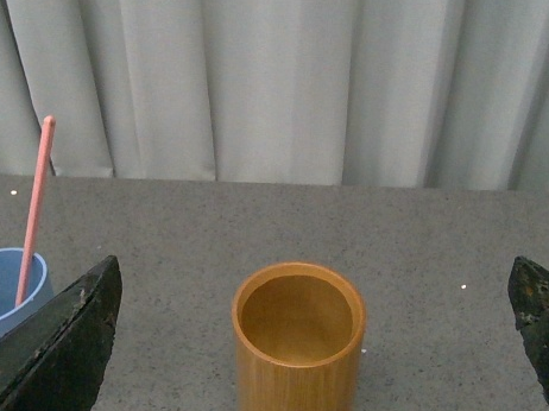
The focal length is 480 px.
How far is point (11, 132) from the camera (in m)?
0.62
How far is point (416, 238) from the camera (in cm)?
54.1
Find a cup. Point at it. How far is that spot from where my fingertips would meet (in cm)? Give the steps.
Where the fingertips would meet: at (304, 268), depth ≈ 10.0 cm
Cup: at (298, 316), depth ≈ 33.9 cm
Ahead = object depth − fingertip depth = 33.9 − 10.0 = 23.9 cm
Right of the fingertips ≈ 1.5 cm
Down from the fingertips ≈ 8.8 cm
Total distance = √(ahead² + right² + down²) = √(23.9² + 1.5² + 8.8²) = 25.5 cm
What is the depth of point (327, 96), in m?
0.57
